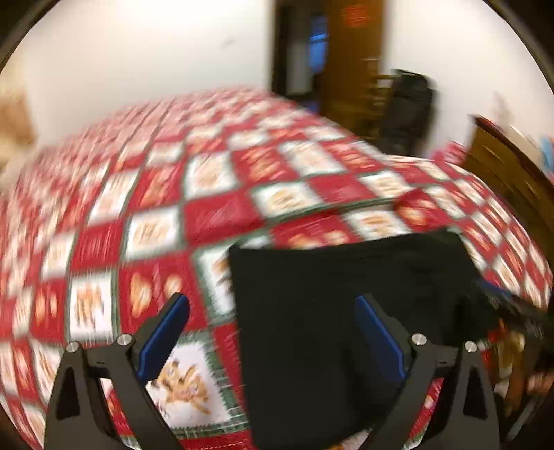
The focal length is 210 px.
Tell me the distance between the surface at 208,311 and the surface at 438,153.
A. 161 centimetres
B. 271 centimetres
A. 161 centimetres
How distant is the surface at 128,284 from the surface at 340,104?
A. 395 centimetres
B. 205 centimetres
C. 761 centimetres
B. 205 centimetres
Say how much deeper the surface at 340,104 sits than the surface at 128,284.
A. 277 centimetres
B. 389 centimetres
C. 140 centimetres
D. 197 centimetres
C. 140 centimetres
Camera distance of the surface at 208,289?
A. 20 centimetres
B. 33 centimetres
A. 20 centimetres
depth from camera for the surface at 208,311
A. 60 centimetres
B. 19 centimetres
C. 107 centimetres
D. 34 centimetres
B. 19 centimetres
